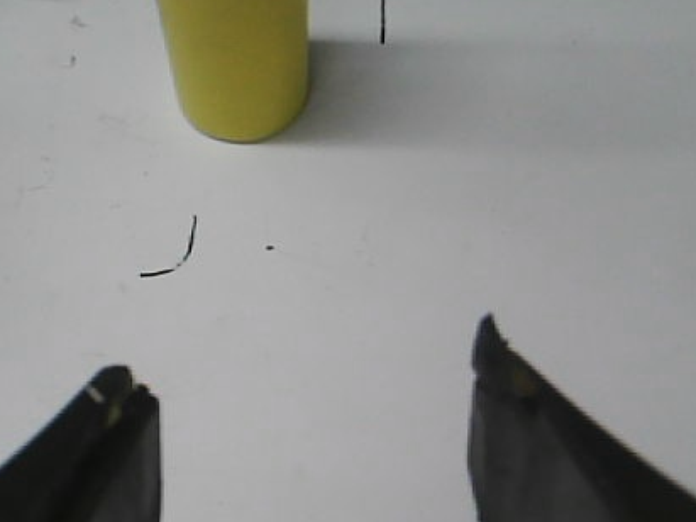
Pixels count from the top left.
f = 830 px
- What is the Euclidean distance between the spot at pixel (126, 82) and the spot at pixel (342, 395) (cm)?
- 18.3 cm
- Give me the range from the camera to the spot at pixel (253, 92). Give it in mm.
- 343 mm
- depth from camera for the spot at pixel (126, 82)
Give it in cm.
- 39.0 cm
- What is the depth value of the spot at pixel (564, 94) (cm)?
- 39.9 cm
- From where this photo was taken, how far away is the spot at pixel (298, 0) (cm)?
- 31.8 cm
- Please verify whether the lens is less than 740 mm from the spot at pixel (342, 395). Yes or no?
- yes
